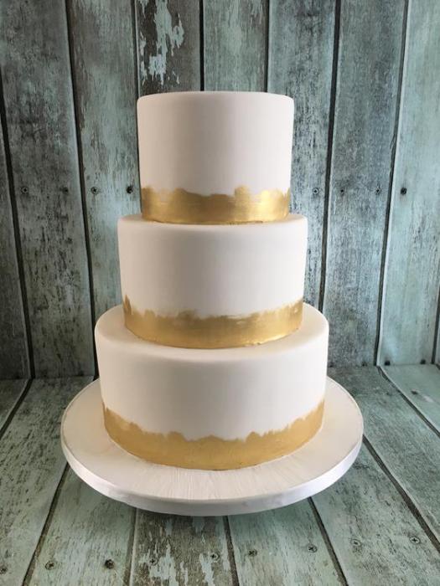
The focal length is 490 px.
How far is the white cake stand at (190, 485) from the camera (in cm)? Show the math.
Endpoints: (61, 448), (360, 446)
Real size: about 36.2 cm
Size in the image = sqrt((360 - 61)^2 + (448 - 446)^2) = 299 px
Distance = focal length * real size / size in the image = 490 * 36.2 / 299 = 59.3 cm
